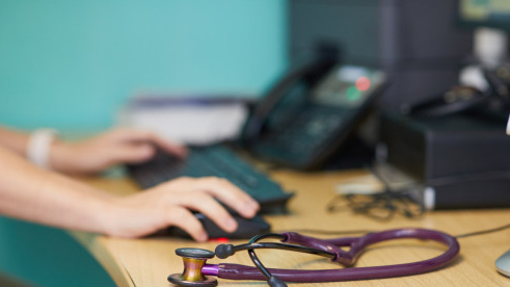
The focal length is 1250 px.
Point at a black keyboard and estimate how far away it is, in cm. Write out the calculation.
Position in the image: (213, 167)
Opposite edges: (130, 165), (292, 194)
Size in the image = √((292 - 130)² + (194 - 165)²) = 165 px
Physical size ≈ 23.0 cm
Depth = focal length × physical size / size in the image = 1250 × 23.0 / 165 = 174.2 cm
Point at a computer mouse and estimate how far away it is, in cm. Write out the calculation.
Position in the image: (219, 233)
Opposite edges: (169, 230), (270, 226)
Size in the image = √((270 - 169)² + (230 - 226)²) = 101 px
Physical size ≈ 11.6 cm
Depth = focal length × physical size / size in the image = 1250 × 11.6 / 101 = 143.6 cm
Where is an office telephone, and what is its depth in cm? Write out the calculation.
Position in the image: (311, 113)
Opposite edges: (250, 151), (381, 71)
Size in the image = √((381 - 250)² + (151 - 71)²) = 153 px
Physical size ≈ 23.7 cm
Depth = focal length × physical size / size in the image = 1250 × 23.7 / 153 = 193.6 cm
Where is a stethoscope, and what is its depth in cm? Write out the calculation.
Position in the image: (315, 246)
Opposite edges: (167, 278), (458, 249)
Size in the image = √((458 - 167)² + (278 - 249)²) = 292 px
Physical size ≈ 30.2 cm
Depth = focal length × physical size / size in the image = 1250 × 30.2 / 292 = 129.3 cm
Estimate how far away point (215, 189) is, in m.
1.45
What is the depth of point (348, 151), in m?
1.88
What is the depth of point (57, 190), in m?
1.50
